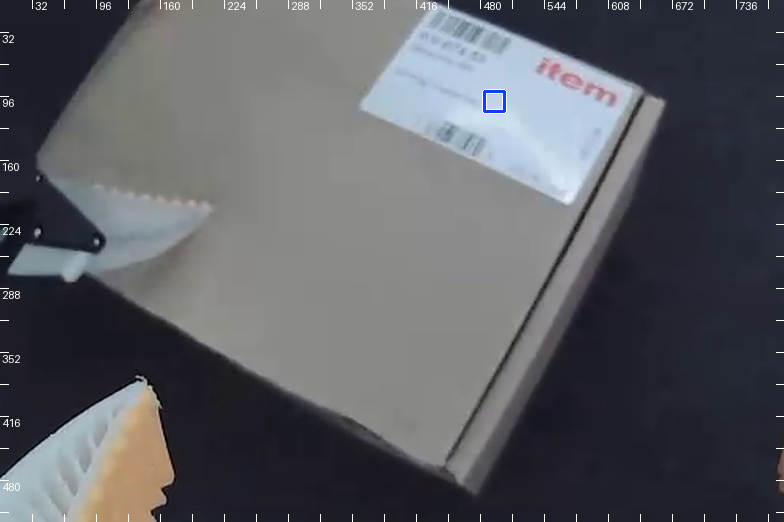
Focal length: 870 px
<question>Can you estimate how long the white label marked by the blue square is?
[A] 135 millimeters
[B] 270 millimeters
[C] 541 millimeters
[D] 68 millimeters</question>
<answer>D</answer>
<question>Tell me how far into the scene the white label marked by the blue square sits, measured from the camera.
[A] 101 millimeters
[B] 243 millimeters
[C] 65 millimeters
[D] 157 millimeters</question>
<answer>B</answer>
